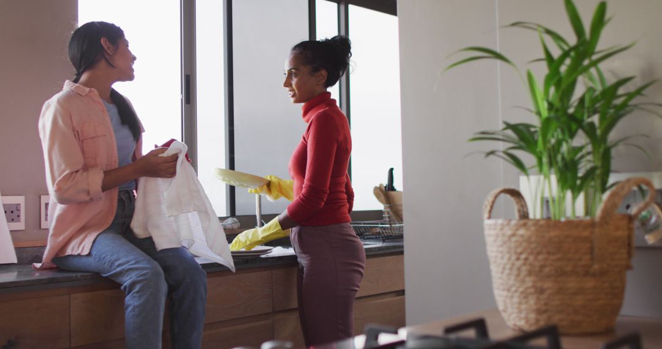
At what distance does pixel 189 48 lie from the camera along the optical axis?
2.87m

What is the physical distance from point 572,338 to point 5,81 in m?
2.01

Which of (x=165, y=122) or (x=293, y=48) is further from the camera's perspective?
(x=165, y=122)

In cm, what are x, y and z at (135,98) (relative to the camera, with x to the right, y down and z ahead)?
(-80, -31, 268)

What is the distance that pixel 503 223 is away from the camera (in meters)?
0.83

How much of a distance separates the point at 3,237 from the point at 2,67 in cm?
57

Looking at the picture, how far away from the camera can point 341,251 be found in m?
2.09

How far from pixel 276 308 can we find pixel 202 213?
1.47 feet

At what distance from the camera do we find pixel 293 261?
2.30 m

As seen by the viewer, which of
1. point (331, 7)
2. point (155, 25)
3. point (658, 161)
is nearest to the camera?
point (658, 161)

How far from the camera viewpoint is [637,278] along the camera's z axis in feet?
3.20

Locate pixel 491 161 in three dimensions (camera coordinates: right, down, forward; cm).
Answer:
(28, -2, 117)

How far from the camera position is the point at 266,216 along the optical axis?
3.16m

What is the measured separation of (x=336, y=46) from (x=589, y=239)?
5.35 feet

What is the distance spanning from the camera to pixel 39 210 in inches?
87.4

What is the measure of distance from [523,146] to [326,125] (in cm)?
120

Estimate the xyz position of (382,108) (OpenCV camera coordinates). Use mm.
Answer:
(308, -397, 3965)

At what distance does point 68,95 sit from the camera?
75.0 inches

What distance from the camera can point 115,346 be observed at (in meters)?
1.83

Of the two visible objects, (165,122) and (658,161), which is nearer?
(658,161)

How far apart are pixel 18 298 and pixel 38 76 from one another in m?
0.90

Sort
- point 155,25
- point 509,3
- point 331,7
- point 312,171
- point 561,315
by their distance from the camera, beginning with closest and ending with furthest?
point 561,315
point 509,3
point 312,171
point 155,25
point 331,7

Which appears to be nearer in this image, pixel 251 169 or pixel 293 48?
pixel 293 48
